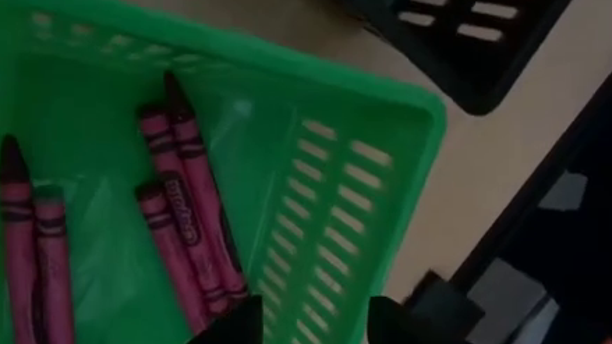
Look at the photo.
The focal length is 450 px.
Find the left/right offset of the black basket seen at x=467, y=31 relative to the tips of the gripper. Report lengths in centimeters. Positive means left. -4.7
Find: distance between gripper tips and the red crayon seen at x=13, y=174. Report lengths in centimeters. 9.2
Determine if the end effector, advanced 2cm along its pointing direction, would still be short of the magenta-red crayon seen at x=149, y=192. yes
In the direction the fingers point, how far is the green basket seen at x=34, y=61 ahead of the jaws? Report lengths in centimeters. 3.2
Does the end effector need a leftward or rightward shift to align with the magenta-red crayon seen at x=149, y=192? left
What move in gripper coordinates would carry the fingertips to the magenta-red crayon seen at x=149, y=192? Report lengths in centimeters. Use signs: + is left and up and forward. [5.1, 2.0, 4.2]
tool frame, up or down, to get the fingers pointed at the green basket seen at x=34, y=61 up
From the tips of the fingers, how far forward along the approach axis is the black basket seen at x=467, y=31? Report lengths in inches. 2.1
